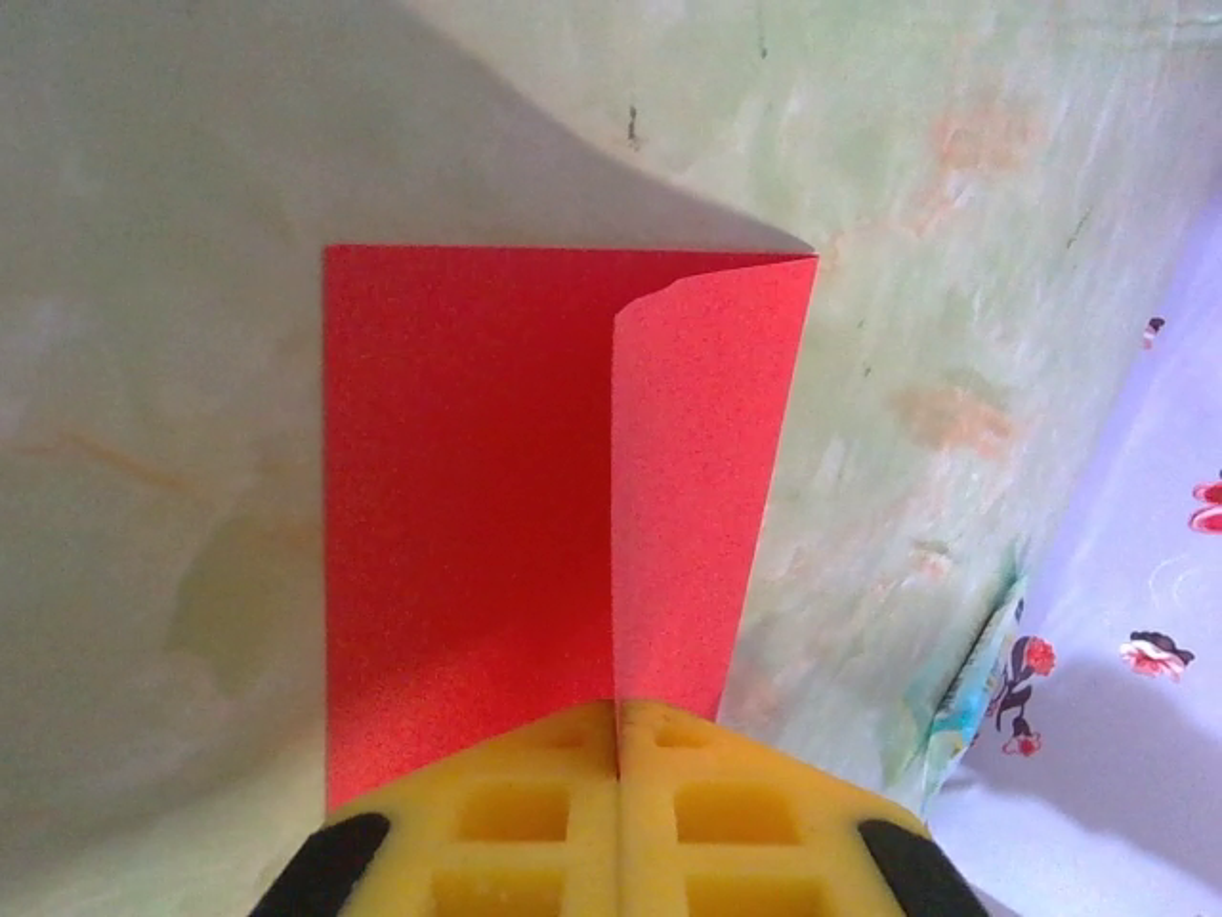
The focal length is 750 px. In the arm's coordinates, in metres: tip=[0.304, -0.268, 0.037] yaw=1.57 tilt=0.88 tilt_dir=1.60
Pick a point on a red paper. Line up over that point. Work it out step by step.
Red paper: at (468, 392)
Where the gripper would land: (498, 615)
Gap right in the picture: about -0.002 m
Gap up in the picture: about 0.036 m
Picture right, in the arm's axes = (cos(yaw), sin(yaw)) = (cos(1.57), sin(1.57)) = (0.001, 1.000)
Picture up, in the arm's axes = (-sin(yaw), cos(yaw)) = (-1.000, 0.001)
Move = gap right * picture right + gap up * picture up = -0.002 * (0.001, 1.000) + 0.036 * (-1.000, 0.001) = (-0.036, -0.002) m
Target = tip + move = (0.304, -0.268) + (-0.036, -0.002) = (0.268, -0.270) m
Distance to move = sqrt((-0.036)^2 + (-0.002)^2) = 0.036 m
Lined up already (within 0.02 m)? 0.036 >= 0.02, so no
